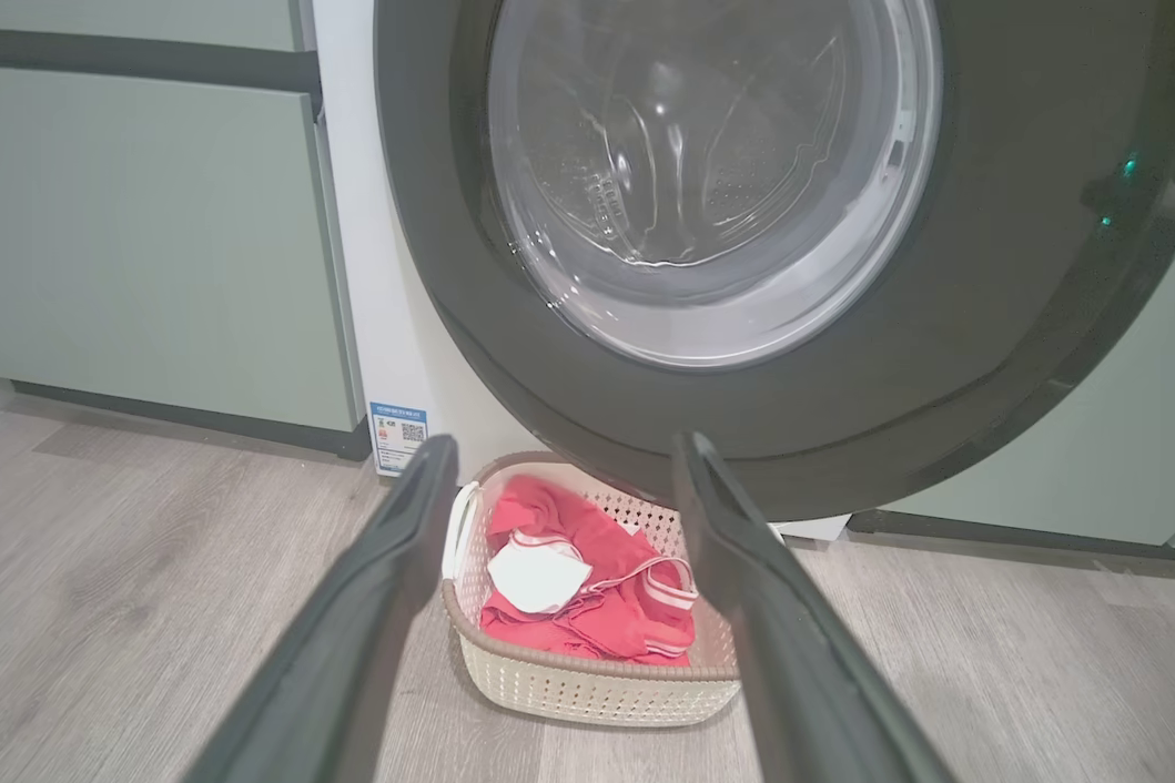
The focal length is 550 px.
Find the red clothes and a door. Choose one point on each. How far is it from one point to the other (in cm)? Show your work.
Red clothes: at (614, 610), depth: about 54.4 cm
Door: at (982, 366), depth: about 25.9 cm
Offset in the image plane: about 27.0 cm
Depth offset = 54.4 - 25.9 = 28.5 cm
Total distance = sqrt(offset in the image plane^2 + depth offset^2) = sqrt(27.0^2 + 28.5^2) = 39.3 cm
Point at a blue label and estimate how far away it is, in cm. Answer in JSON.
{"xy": [399, 434], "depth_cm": 66.9}
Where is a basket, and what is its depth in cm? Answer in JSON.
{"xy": [594, 689], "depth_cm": 44.5}
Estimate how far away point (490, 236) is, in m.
0.48
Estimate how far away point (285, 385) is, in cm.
65.6
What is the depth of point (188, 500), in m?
0.69
